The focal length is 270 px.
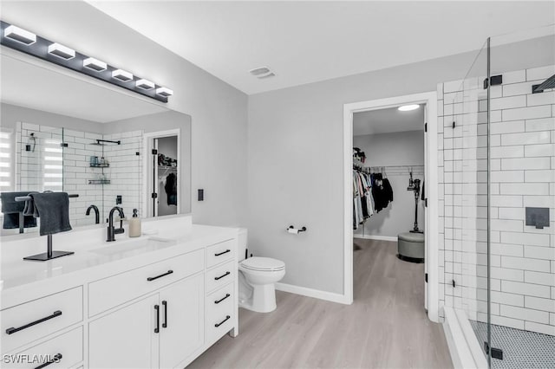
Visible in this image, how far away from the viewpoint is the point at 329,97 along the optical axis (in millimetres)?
2871

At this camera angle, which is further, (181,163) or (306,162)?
(306,162)

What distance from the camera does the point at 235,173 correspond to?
3098 mm

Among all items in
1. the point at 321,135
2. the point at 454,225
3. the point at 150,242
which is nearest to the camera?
the point at 150,242

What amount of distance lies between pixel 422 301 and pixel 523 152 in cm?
168

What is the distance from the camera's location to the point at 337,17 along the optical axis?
186 cm

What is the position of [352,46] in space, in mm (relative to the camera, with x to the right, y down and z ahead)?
(616, -1137, 2223)

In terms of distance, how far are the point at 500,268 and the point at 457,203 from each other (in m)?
0.57

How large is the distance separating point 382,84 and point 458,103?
2.25 feet

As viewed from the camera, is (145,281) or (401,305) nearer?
(145,281)

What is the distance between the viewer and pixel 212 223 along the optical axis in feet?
8.94

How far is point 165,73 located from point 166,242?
1.40m

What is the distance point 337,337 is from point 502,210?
5.02 ft

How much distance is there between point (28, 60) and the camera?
1.42 metres

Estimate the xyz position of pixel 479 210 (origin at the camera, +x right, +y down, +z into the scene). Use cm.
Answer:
(138, 18, 184)

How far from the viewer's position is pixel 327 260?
2869 mm

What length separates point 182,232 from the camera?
207 cm

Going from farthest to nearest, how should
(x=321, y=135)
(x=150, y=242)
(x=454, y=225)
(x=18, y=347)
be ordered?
(x=321, y=135)
(x=454, y=225)
(x=150, y=242)
(x=18, y=347)

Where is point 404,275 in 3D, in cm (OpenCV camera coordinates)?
(169, 121, 360)

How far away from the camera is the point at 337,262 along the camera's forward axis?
2.81 meters

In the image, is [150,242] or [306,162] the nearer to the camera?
[150,242]

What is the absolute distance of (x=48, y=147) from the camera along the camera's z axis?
151cm

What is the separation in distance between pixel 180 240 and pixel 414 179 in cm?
490
